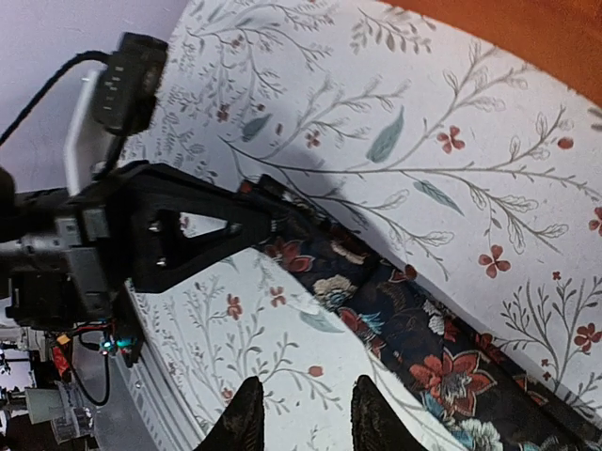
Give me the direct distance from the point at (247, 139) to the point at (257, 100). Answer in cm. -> The straight-line distance between the point at (247, 139) and the point at (257, 100) is 3.3 centimeters.
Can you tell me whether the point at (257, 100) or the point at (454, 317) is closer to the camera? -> Depth-wise, of the point at (257, 100) and the point at (454, 317), the nearer is the point at (454, 317).
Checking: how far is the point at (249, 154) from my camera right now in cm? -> The camera's distance to the point at (249, 154) comes out to 23.5 centimeters.
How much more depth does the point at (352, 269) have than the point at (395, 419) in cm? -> Depth-wise, the point at (352, 269) exceeds the point at (395, 419) by 8.5 centimeters.
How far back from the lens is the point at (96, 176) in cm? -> The point at (96, 176) sits 15.3 centimeters from the camera.
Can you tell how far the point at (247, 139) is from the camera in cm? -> By my estimate, the point at (247, 139) is 23.9 centimeters from the camera.
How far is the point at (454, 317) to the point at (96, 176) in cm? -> The distance separating the point at (454, 317) and the point at (96, 176) is roughly 20.0 centimeters.
